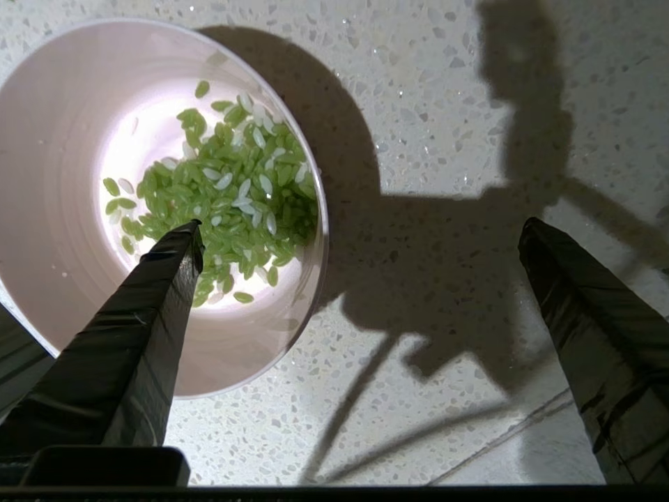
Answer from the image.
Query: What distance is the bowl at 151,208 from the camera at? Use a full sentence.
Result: The distance from the camera to the bowl at 151,208 comes out to 18.4 centimeters.
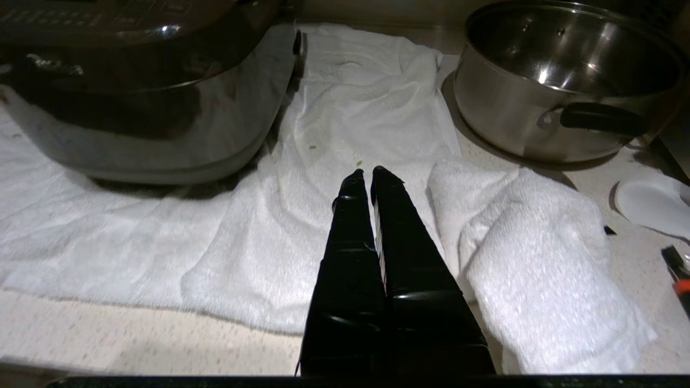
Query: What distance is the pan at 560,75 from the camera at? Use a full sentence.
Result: The distance from the camera to the pan at 560,75 comes out to 51.8 centimeters.
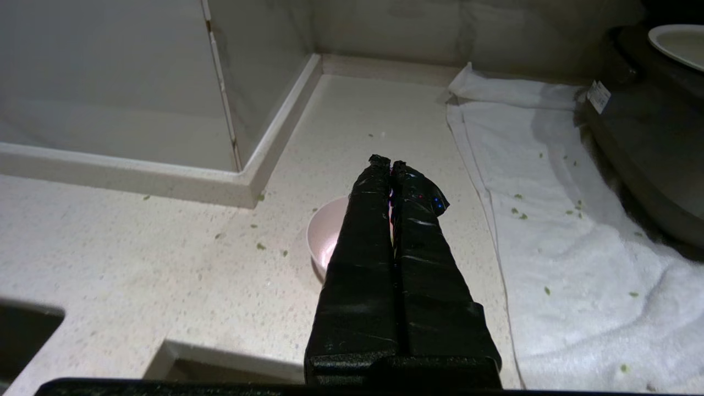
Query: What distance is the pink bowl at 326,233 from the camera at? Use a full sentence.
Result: The distance from the camera to the pink bowl at 326,233 comes out to 40.3 centimeters.
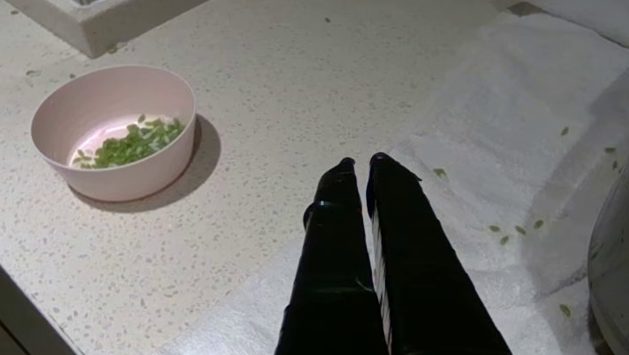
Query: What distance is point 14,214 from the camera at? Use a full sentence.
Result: The distance from the camera to point 14,214 comes out to 41.4 centimeters.
